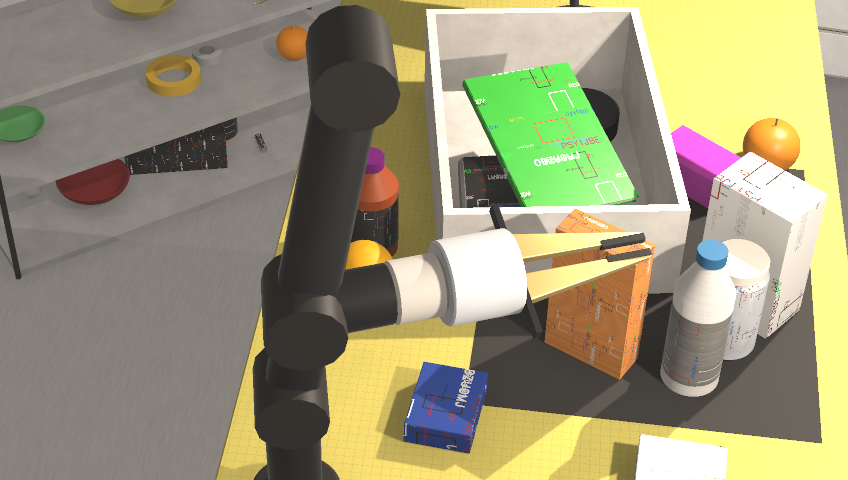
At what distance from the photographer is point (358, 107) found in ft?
3.84

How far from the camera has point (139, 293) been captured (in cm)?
306.4

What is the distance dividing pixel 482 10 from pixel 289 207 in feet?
1.13

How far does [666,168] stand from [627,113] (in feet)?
0.82

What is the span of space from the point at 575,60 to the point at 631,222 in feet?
1.23

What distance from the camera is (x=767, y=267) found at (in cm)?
161.7

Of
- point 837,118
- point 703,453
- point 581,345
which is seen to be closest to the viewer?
point 703,453

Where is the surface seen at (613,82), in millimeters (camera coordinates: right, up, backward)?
(240, 199, -2027)

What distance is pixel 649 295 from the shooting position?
175.9 centimetres

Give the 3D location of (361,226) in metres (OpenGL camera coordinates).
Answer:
(-0.068, 0.015, -1.755)

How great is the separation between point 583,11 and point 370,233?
0.42 m

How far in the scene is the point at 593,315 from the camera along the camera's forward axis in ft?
5.35

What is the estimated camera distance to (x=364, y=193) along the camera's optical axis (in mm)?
1729

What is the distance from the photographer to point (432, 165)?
187.1cm

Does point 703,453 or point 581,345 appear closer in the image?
point 703,453

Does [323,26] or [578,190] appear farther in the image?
[578,190]

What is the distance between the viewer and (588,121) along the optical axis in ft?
5.96

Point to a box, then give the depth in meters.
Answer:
(771, 225), 1.624 meters
